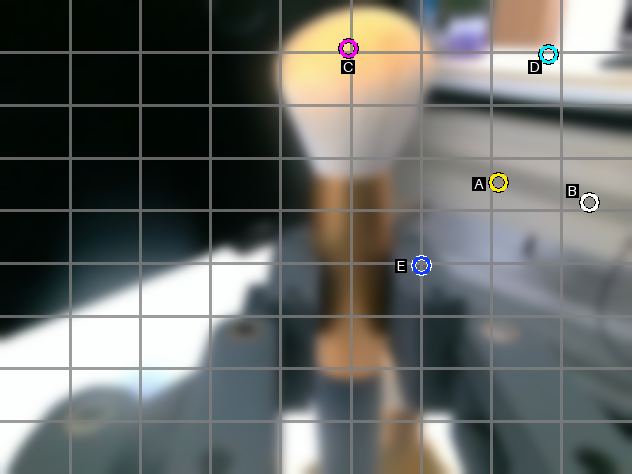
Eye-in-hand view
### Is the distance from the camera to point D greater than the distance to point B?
Yes.

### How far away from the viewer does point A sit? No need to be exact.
About 1357 mm.

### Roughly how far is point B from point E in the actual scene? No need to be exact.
About 1322 mm.

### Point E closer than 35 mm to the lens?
No.

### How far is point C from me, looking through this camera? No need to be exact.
About 76 mm.

